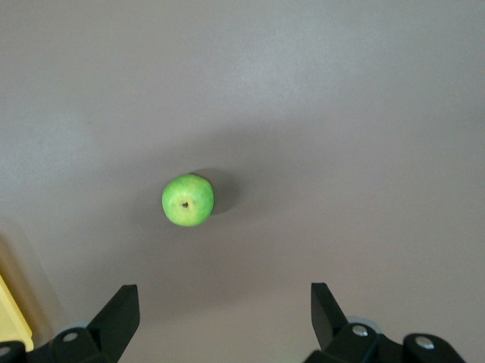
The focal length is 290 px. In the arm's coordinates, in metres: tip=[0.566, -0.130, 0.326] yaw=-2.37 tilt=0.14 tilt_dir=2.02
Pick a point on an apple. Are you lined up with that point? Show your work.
Apple: pixel (187, 197)
Spot straight below the gripper: (244, 169)
Offset right in the image ≈ -0.081 m
Offset up in the image ≈ -0.027 m
Image right, in the arm's axes = (cos(yaw), sin(yaw)) = (cos(-2.37), sin(-2.37)) = (-0.717, -0.697)
Image up, in the arm's axes = (-sin(yaw), cos(yaw)) = (0.697, -0.717)
Move = offset right * image right + offset up * image up = -0.081 * (-0.717, -0.697) + (-0.027) * (0.697, -0.717) = (0.039, 0.076) m
Goal = tip + move = (0.566, -0.130) + (0.039, 0.076) = (0.605, -0.054) m
Length of the move = sqrt(0.039^2 + 0.076^2) = 0.085 m
Lined up (within 0.02 m)? 0.085 >= 0.02, so no
